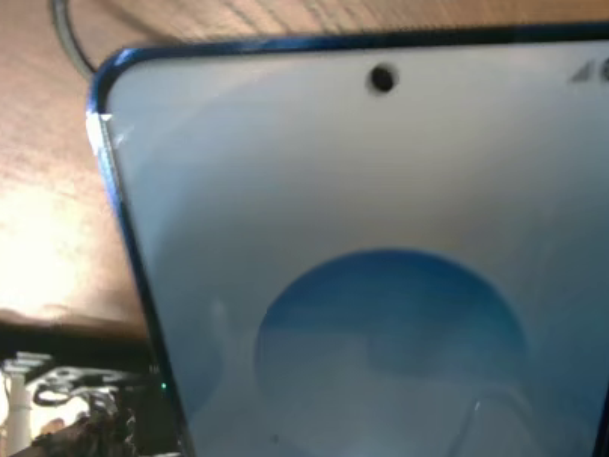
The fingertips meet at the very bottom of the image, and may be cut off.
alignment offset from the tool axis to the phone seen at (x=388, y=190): right by 0 inches / up by 2 inches
